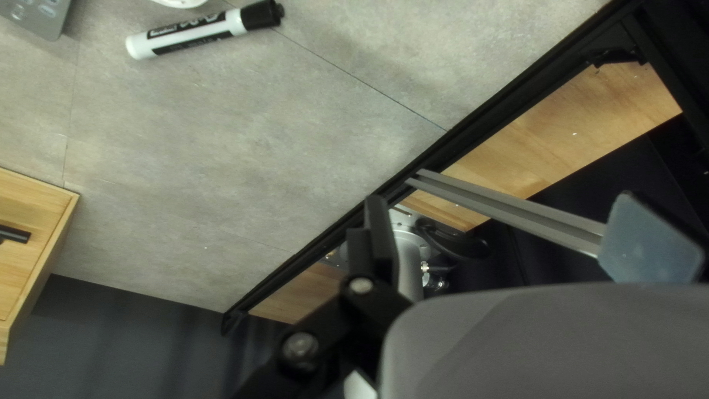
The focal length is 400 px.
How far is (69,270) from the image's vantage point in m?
0.661

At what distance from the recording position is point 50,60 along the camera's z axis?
0.325 m

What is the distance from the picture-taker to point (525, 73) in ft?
1.018

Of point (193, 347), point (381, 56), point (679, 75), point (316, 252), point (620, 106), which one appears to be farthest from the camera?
point (193, 347)

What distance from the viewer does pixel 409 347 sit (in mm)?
73

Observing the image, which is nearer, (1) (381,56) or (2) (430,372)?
(2) (430,372)

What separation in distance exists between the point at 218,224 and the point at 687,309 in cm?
50.6

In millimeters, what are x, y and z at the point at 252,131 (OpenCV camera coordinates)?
(-95, -68, 380)

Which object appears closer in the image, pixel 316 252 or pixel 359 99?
pixel 359 99

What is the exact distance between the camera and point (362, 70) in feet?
1.050

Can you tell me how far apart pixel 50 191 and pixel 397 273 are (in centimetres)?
50.8

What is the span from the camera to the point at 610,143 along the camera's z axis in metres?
0.375

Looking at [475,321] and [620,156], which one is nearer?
[475,321]

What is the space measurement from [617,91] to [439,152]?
0.151 m

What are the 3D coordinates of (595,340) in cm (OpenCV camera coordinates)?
(4.3, 2.5, 7.1)

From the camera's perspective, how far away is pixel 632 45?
25.2cm

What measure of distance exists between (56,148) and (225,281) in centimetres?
33.2

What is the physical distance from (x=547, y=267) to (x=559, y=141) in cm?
23.4

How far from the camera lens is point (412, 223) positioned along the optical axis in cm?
51.2

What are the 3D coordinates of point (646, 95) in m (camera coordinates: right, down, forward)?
(0.243, -0.088, 0.328)

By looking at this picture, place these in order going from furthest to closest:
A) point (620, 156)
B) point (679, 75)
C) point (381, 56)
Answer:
point (620, 156) > point (381, 56) > point (679, 75)

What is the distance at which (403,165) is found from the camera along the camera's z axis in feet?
1.350

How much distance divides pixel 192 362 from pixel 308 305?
23.7 centimetres
